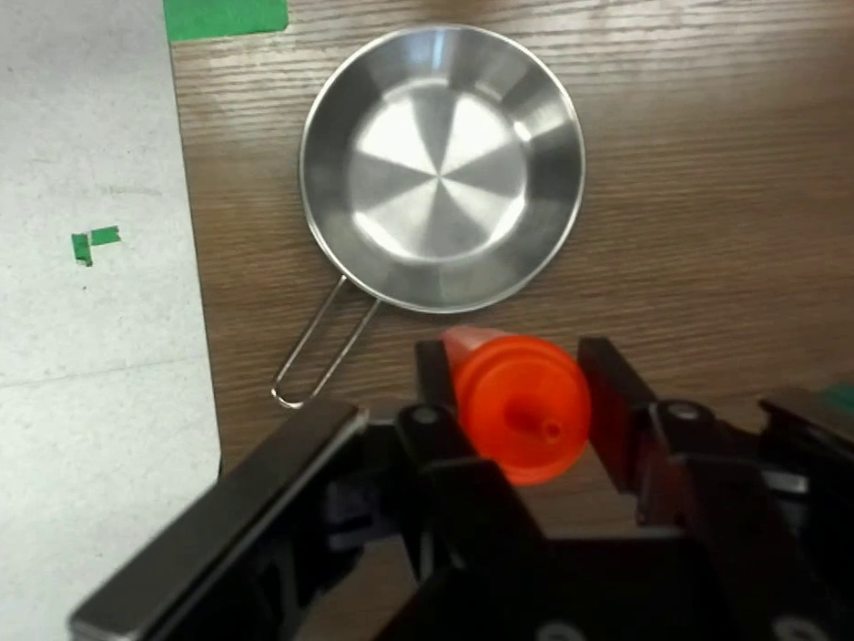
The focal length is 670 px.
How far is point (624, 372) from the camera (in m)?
0.15
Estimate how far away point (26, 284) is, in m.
1.00
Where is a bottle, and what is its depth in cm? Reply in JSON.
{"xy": [522, 387], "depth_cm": 15.8}
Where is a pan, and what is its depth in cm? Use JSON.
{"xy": [441, 175], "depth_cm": 34.2}
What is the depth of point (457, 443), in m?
0.12
